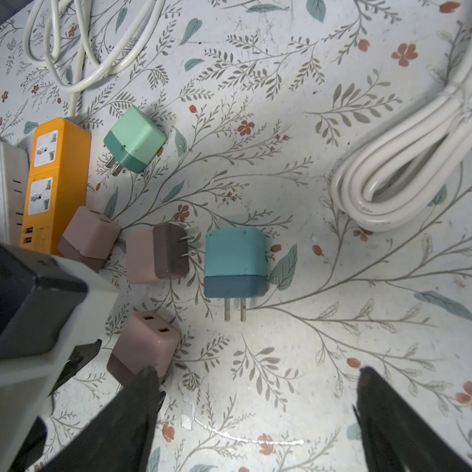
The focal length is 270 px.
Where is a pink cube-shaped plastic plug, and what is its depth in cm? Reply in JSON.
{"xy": [150, 338], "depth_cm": 20.2}
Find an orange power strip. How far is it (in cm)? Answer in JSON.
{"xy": [58, 174], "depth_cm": 26.8}
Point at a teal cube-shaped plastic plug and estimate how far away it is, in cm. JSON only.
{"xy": [134, 140], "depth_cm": 24.2}
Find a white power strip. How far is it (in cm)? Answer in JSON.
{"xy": [0, 164], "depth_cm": 31.2}
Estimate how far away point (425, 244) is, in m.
0.168
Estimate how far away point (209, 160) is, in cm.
24.1
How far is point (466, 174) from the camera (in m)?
0.166
